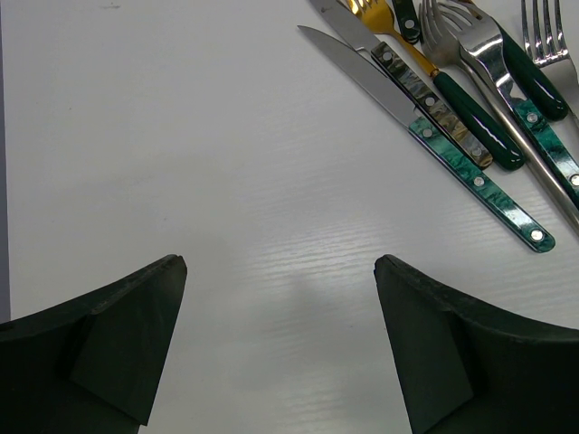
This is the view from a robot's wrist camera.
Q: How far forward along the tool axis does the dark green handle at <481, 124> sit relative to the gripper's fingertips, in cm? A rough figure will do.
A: 11 centimeters
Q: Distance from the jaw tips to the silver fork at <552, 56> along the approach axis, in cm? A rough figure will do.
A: 14 centimeters
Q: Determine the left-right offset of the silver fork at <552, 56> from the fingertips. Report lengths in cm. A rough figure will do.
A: Right by 17 centimeters
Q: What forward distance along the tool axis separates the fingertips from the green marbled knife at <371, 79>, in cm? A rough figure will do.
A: 16 centimeters
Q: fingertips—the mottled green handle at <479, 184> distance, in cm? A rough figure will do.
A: 15 centimeters
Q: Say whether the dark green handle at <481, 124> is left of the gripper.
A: Nope
